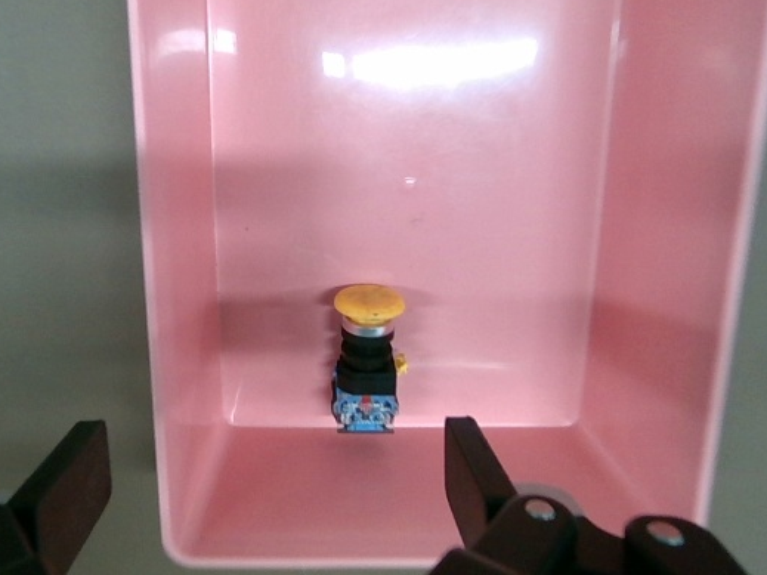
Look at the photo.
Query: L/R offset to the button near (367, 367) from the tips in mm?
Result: 41 to the right
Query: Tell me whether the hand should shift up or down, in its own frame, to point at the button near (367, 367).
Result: down
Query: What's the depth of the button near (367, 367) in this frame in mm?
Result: 314
